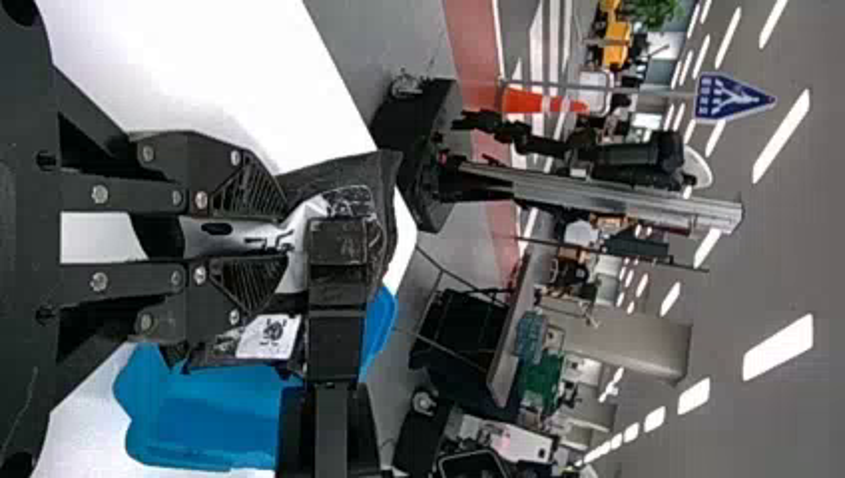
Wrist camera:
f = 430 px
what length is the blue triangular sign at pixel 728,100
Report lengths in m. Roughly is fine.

0.5 meters

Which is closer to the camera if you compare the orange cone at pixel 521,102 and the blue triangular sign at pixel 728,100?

the blue triangular sign

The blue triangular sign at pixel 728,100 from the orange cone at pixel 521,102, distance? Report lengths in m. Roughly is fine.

1.5 meters

